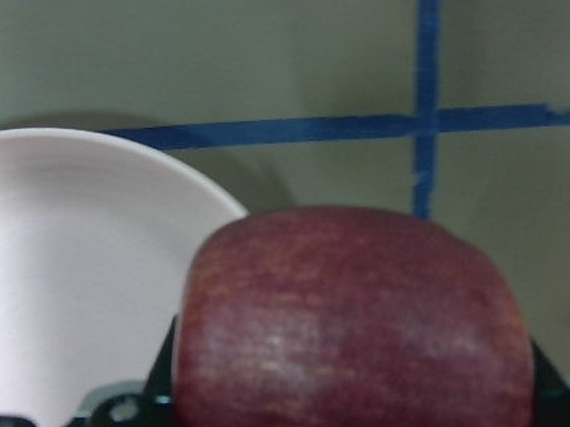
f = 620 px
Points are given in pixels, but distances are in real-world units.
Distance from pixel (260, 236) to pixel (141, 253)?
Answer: 0.13m
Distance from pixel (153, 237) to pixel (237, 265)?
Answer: 0.13m
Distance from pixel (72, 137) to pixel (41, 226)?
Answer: 0.05m
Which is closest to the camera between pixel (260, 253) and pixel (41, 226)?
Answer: Pixel (260, 253)
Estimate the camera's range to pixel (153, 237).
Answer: 0.26m
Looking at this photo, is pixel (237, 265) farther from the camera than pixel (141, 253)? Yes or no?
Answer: No
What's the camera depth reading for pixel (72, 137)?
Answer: 0.23m
